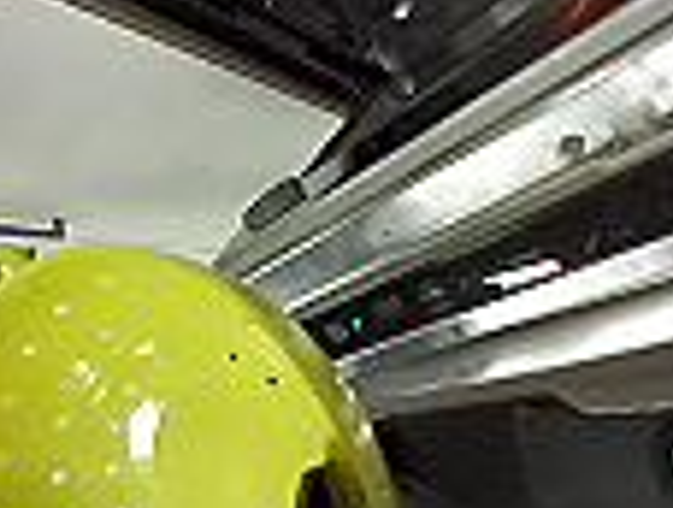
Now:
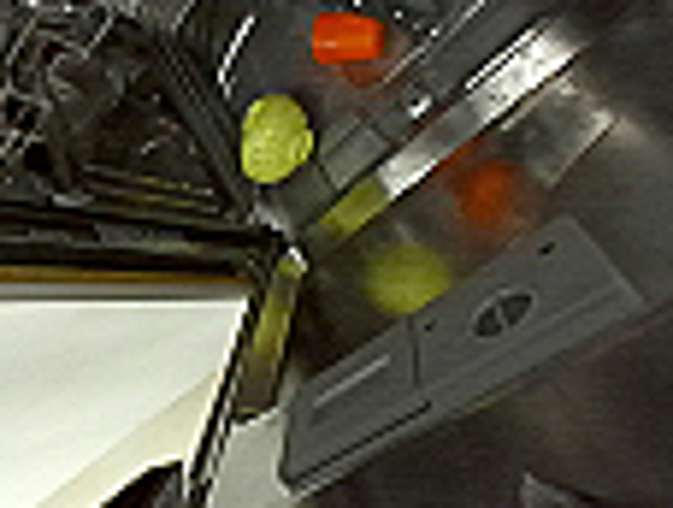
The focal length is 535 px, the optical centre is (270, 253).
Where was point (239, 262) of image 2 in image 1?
[347, 86]
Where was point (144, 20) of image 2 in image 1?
out of view
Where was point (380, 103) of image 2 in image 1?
out of view
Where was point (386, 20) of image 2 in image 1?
out of view
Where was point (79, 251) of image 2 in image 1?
[222, 23]
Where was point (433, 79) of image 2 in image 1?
out of view
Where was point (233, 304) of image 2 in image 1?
[335, 121]
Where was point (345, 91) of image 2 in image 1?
out of view
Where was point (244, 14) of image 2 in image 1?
out of view
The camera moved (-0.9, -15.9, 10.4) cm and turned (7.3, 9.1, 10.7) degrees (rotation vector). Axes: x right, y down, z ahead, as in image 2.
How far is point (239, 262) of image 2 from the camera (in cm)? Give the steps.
Same point in image 1: (347, 86)
Lens distortion: small
Without the rotation = (347, 86) rotated by (-7.3, -9.1, -10.7) degrees = (236, 156)
Parallax in y = 156 − 262 = -106 px
Pixels from centre = 156 − 253 = -97 px
Depth = (focal length × move down − pixels from centre × move ahead) / parallax = (535 × (-15.9) − (-97) × 10.4) / (-106) = (-8506.5 − (-1008.8)) / (-106) = -7497.7 / (-106) = 70.7 cm
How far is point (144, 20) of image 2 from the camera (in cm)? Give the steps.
Same point in image 1: out of view, so can't triangulate
Estimated depth ≈ 74.2 cm
